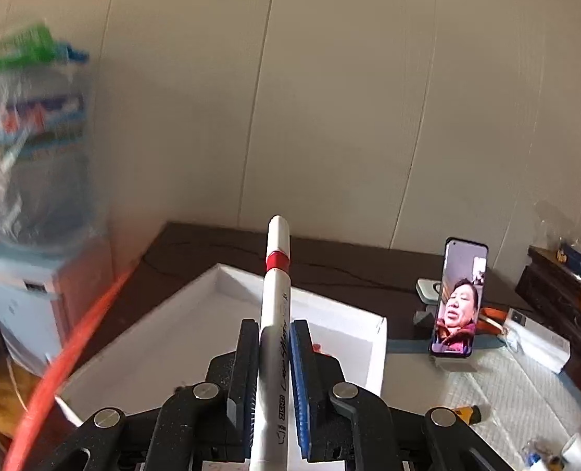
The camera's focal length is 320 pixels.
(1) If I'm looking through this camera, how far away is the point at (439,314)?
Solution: Maybe 38.2 centimetres.
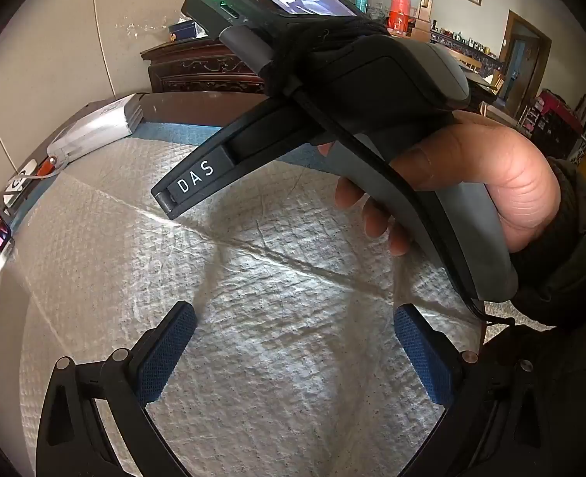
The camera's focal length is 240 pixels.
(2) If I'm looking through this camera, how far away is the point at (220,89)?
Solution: Maybe 53.9 centimetres.
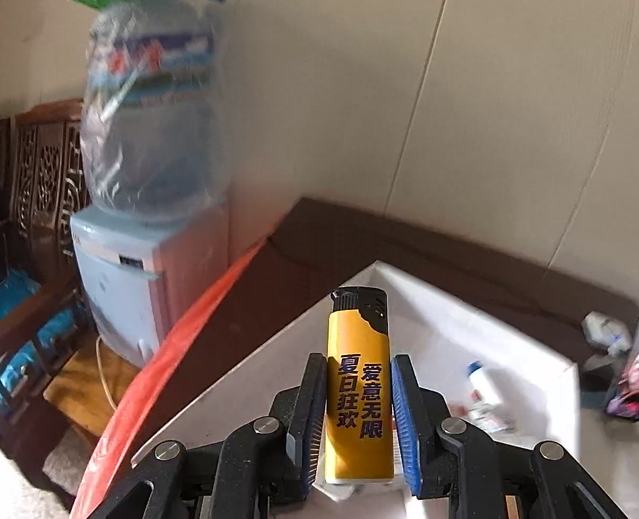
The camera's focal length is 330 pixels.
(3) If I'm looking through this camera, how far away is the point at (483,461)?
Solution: Maybe 5.7 centimetres.
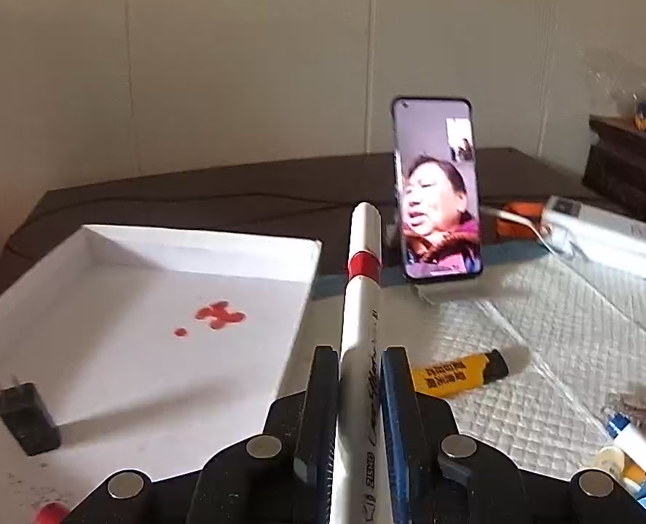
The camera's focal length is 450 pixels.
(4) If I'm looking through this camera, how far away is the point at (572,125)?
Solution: Maybe 82.8 centimetres.
